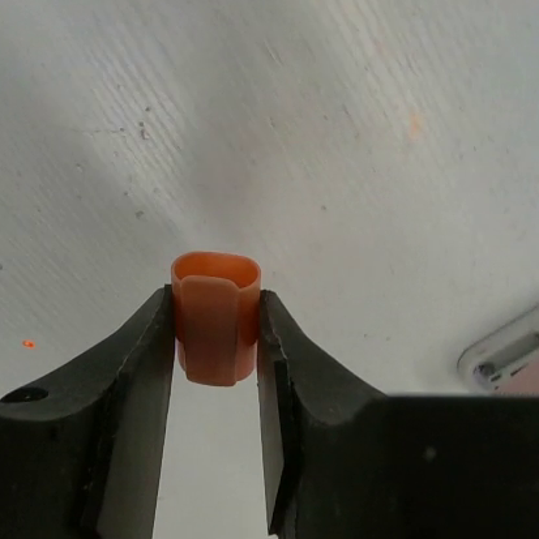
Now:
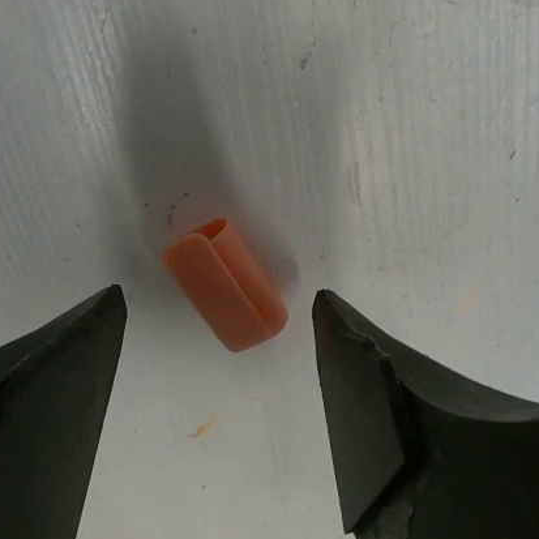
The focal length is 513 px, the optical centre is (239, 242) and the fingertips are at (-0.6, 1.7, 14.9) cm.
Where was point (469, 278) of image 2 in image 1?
[404, 100]
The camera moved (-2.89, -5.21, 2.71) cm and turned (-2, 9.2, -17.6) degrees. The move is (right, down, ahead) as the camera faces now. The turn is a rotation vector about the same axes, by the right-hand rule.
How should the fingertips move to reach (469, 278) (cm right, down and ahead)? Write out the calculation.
In image 1: (404, 100)
Lens distortion: small
With the camera's turn undone = (404, 100) rotated by (2, -9.2, 17.6) degrees = (355, 130)
Parallax in y = 130 − 278 = -148 px
Pixels from centre = 130 − 242 = -112 px
Depth = (focal length × move down − pixels from centre × move ahead) ÷ parallax = (513 × (-5.21) − (-112) × 2.71) ÷ (-148) = (-2672.73 − (-303.52)) ÷ (-148) = -2369.21 ÷ (-148) = 16.0 cm
Right of the camera = (x − centre x) × depth ÷ focal length = (469 − 239) × 16.0 ÷ 513 = 7.2 cm
Down from the camera = (y − centre y) × depth ÷ focal length = (278 − 242) × 16.0 ÷ 513 = 1.1 cm
From the fingertips = (right, down, depth) − fingertips = (7.2, 1.1, 16.0) − (-0.6, 1.7, 14.9) = (7.8, -0.6, 1.1) cm
Between the fingers? no
